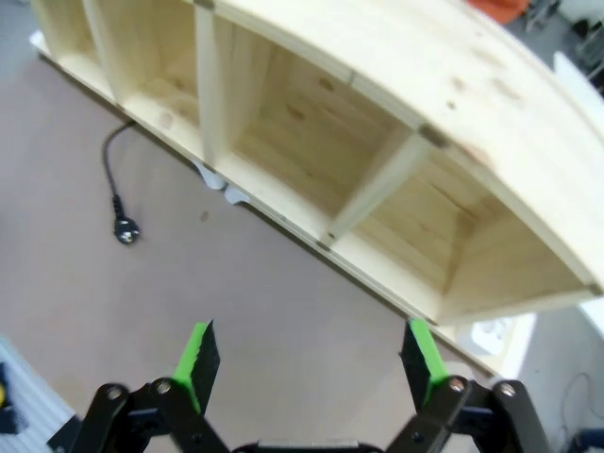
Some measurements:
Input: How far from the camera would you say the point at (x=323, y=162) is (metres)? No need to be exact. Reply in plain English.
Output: The depth of the point at (x=323, y=162) is 0.48m.
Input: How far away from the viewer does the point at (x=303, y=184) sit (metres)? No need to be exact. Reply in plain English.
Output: The distance between the lens and the point at (x=303, y=184) is 0.46m.
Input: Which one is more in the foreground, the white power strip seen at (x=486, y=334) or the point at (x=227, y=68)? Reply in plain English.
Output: Comparing the white power strip seen at (x=486, y=334) and the point at (x=227, y=68), the smaller distance from the camera belongs to the point at (x=227, y=68).
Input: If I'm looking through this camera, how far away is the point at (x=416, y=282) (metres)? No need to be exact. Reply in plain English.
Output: In this image, the depth of the point at (x=416, y=282) is roughly 0.46m.
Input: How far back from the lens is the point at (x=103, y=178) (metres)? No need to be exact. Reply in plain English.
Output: From the lens, the point at (x=103, y=178) is about 0.47m away.
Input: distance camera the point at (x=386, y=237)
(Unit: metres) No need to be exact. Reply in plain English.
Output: The camera is separated from the point at (x=386, y=237) by 0.47m.
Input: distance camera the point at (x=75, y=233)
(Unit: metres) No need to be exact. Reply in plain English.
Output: The camera sees the point at (x=75, y=233) at a depth of 0.44m.
